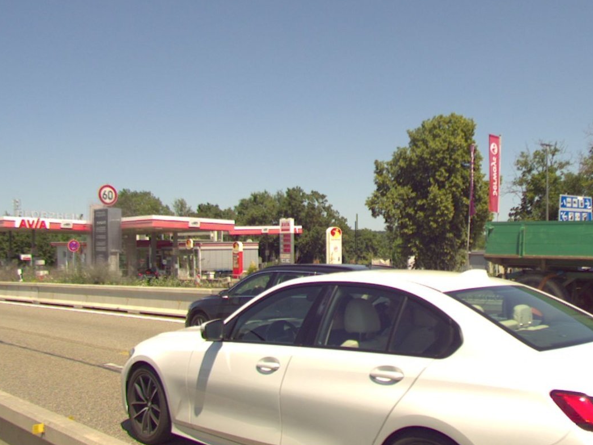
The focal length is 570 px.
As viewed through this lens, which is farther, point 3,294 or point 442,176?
point 442,176

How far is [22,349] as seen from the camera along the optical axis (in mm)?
10652

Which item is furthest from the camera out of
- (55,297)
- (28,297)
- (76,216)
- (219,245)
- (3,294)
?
(219,245)

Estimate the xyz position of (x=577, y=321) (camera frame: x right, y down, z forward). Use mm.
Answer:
(1252, 426, 2383)

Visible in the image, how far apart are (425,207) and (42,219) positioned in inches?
1318

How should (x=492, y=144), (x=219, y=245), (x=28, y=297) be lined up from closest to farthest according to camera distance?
1. (x=28, y=297)
2. (x=492, y=144)
3. (x=219, y=245)

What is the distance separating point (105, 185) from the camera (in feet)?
71.7

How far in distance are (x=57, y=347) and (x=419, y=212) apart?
26455 mm

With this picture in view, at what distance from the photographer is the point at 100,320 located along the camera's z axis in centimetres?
1575

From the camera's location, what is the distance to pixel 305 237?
78683 millimetres

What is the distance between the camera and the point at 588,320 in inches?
92.9

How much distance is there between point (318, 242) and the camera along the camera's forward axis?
76936 mm

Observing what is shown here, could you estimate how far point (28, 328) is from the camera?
573 inches

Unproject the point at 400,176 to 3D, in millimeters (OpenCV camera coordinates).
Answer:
(7069, -3005, 37737)

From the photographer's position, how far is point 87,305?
2001 centimetres

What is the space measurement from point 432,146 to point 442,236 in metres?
5.40

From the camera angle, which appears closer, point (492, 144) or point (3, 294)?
point (3, 294)

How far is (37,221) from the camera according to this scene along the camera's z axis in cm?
4943

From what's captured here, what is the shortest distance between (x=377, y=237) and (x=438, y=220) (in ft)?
147

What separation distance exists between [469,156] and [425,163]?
3.10 m

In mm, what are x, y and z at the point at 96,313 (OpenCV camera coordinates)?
(-6284, 2823, 18671)

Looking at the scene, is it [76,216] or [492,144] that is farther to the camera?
[76,216]

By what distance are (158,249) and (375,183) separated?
3038 cm
